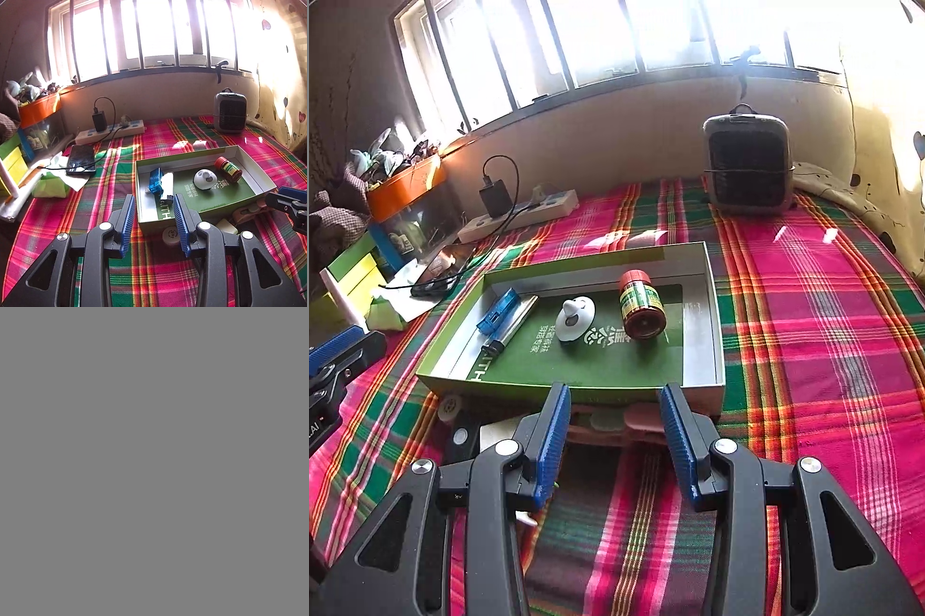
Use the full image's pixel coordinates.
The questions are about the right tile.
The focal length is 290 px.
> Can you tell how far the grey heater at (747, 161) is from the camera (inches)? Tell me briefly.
Approximately 11.5in.
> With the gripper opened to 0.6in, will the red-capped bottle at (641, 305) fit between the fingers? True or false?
False
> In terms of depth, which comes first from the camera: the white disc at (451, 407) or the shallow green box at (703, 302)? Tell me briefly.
Looks like the white disc.
